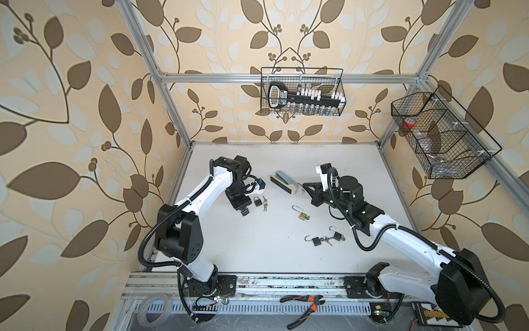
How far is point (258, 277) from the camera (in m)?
0.78
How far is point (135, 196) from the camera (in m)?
0.82
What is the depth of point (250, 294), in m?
0.74
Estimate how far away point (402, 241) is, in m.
0.50
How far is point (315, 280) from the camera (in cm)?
77.3
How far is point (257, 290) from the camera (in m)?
0.75
